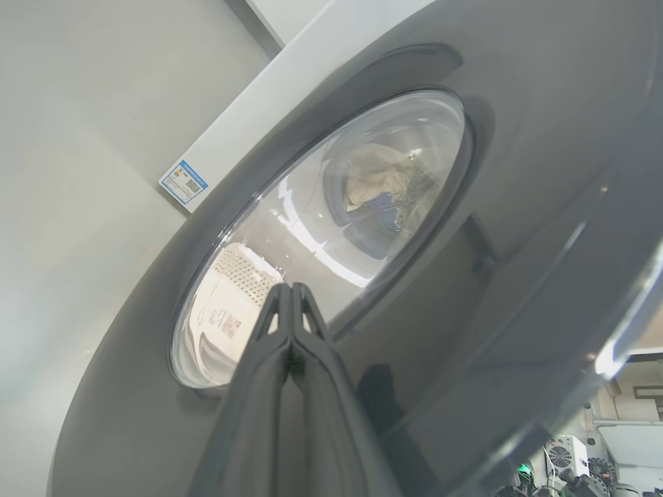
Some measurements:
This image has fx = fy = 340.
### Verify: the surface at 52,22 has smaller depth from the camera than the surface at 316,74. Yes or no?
no

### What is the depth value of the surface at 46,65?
592mm

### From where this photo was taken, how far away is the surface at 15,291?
465mm

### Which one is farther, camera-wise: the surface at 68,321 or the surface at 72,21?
the surface at 72,21

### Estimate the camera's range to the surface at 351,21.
379mm

